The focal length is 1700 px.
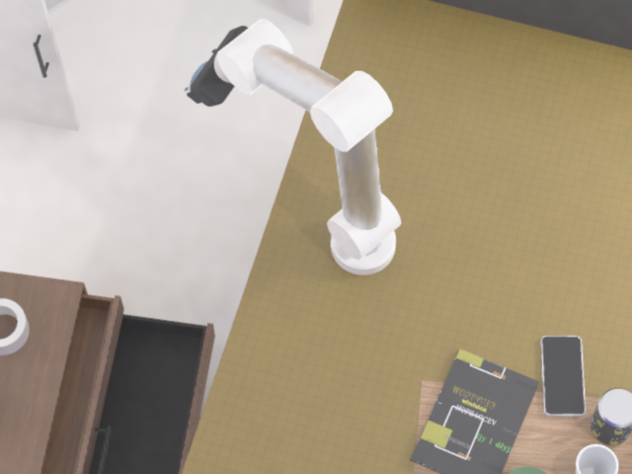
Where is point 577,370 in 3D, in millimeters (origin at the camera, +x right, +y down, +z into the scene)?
(479, 246, 3115)

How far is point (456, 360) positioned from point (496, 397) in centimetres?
9.9

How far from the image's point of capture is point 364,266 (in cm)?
317.8

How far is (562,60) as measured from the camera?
3.401 meters

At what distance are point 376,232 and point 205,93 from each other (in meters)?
0.405

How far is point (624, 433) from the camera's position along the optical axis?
3000 mm

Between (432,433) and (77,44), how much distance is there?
176.6 cm

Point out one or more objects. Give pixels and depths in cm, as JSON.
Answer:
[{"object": "phone", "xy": [563, 376], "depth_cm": 311.0}]

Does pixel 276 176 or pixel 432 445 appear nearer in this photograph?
pixel 432 445

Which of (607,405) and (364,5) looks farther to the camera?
(364,5)

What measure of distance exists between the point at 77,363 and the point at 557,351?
1.076m

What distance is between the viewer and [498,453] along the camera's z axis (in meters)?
3.046

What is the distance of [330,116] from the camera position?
2758mm

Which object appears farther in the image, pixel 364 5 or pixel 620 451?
pixel 364 5

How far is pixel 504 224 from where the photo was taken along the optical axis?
3.250 meters

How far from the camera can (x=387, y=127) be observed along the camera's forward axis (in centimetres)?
334.0

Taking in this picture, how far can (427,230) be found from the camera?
3246 millimetres

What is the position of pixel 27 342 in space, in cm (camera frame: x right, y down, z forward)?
(-60.5, 22.0, 355.6)
